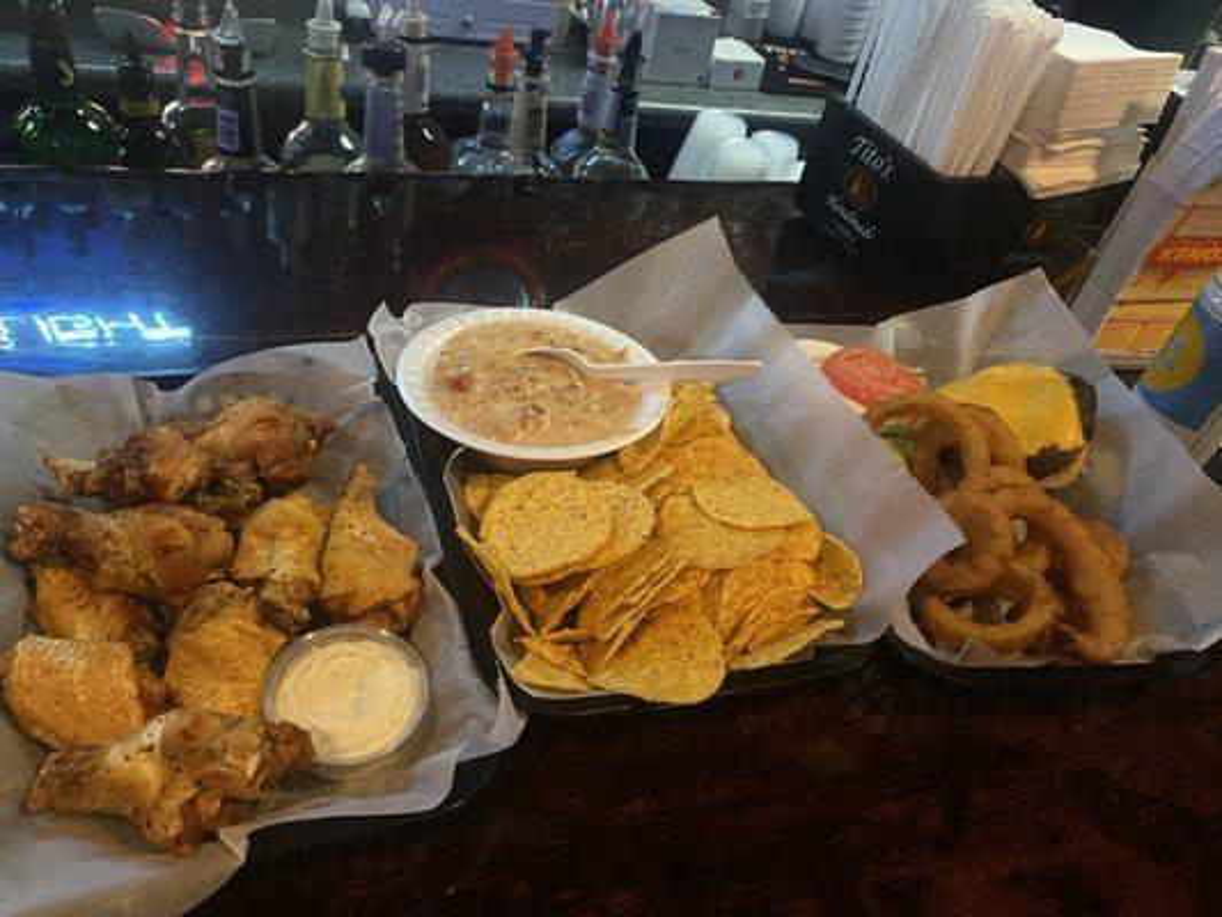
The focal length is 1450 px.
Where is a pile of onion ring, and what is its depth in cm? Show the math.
Position in the image: (1007, 542)
Edge pixels: (904, 395), (1092, 661)
Size in the image = sqrt((1092 - 904)^2 + (661 - 395)^2) = 326 px
True size: about 17.1 cm
Depth = focal length * true size / size in the image = 1450 * 17.1 / 326 = 76.1 cm
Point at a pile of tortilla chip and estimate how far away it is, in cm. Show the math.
Position in the image: (661, 565)
Edge pixels: (478, 560), (858, 565)
Size in the image = sqrt((858 - 478)^2 + (565 - 560)^2) = 380 px
True size: about 19.0 cm
Depth = focal length * true size / size in the image = 1450 * 19.0 / 380 = 72.5 cm
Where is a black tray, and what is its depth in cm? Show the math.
Position in the image: (489, 608)
Edge pixels: (379, 393), (828, 677)
Size in the image = sqrt((828 - 379)^2 + (677 - 393)^2) = 531 px
True size: about 26.5 cm
Depth = focal length * true size / size in the image = 1450 * 26.5 / 531 = 72.4 cm
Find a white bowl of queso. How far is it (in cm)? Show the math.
Position in the image: (526, 390)
Edge pixels: (397, 367), (666, 409)
Size in the image = sqrt((666 - 397)^2 + (409 - 367)^2) = 272 px
True size: about 15.3 cm
Depth = focal length * true size / size in the image = 1450 * 15.3 / 272 = 81.6 cm
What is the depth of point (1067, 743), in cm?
72.3
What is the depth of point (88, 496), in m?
0.715
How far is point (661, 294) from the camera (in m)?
0.899
